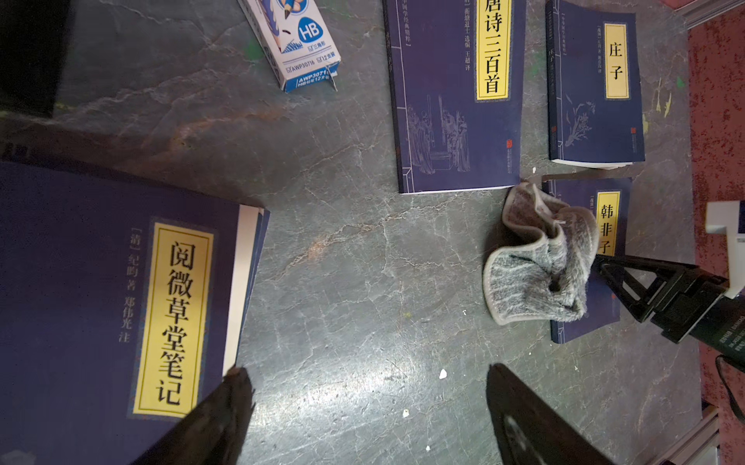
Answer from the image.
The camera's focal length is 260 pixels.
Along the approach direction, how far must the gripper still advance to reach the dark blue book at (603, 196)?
Close to 26.6 centimetres.
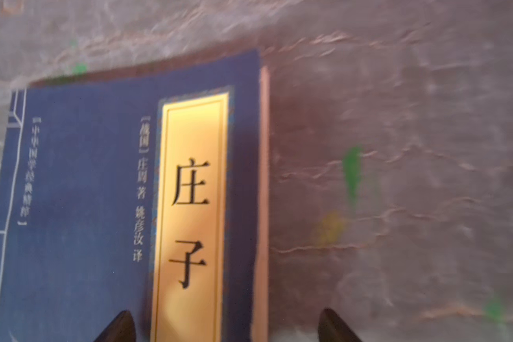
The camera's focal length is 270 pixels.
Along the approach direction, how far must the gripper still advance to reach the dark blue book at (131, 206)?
Close to 3.4 centimetres.
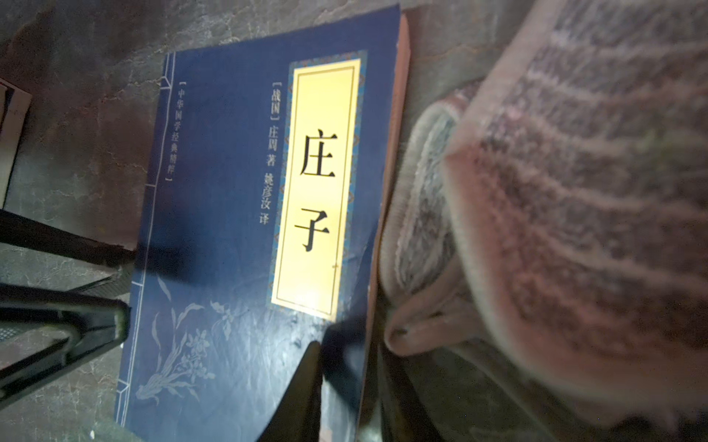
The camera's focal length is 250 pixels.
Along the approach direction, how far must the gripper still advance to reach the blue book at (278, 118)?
Close to 4.9 centimetres.
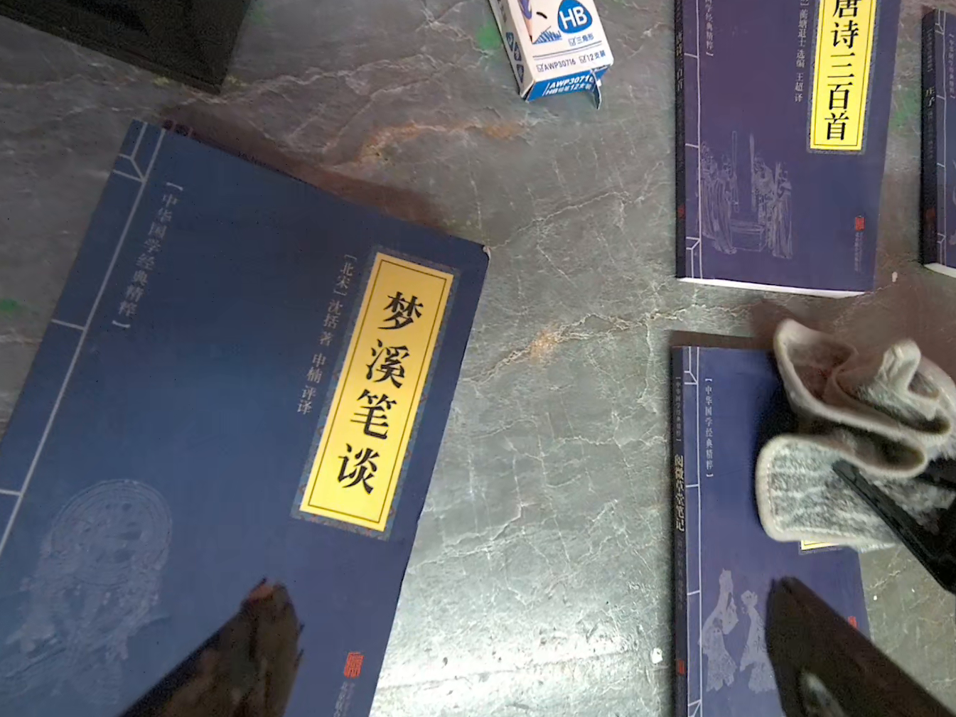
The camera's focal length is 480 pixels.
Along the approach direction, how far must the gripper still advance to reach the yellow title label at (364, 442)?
Close to 7.7 centimetres.
